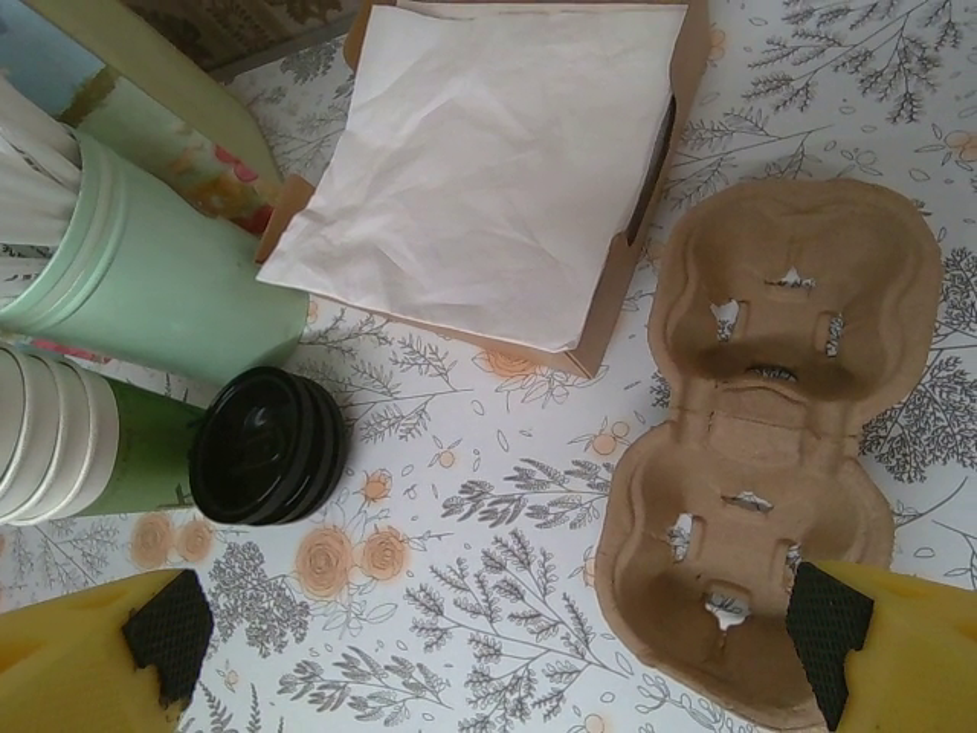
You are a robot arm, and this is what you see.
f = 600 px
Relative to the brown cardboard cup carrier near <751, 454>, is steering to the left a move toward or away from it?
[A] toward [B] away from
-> [B]
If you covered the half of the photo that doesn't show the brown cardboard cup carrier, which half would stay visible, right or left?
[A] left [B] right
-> [B]
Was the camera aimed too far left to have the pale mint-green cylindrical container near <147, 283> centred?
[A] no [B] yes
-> [A]
